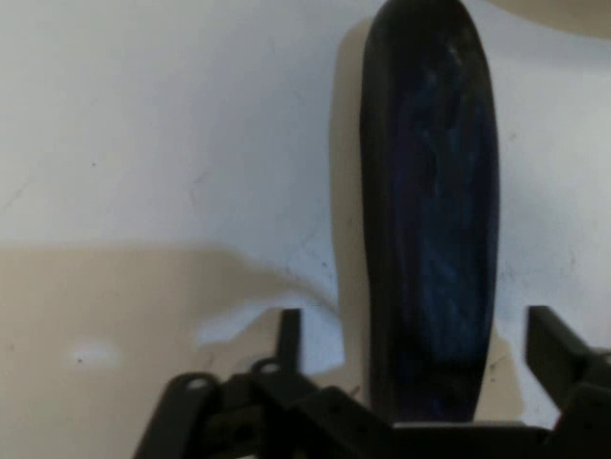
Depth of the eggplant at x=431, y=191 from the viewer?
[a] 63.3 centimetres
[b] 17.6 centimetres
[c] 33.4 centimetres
b
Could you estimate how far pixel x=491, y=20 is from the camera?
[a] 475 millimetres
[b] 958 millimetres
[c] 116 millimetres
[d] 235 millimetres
d
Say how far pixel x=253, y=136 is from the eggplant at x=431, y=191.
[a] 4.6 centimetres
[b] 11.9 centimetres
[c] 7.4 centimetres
c
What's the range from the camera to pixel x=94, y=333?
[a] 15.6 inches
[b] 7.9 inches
b
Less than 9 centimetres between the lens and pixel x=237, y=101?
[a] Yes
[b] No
b
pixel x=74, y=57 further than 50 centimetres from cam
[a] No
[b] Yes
a
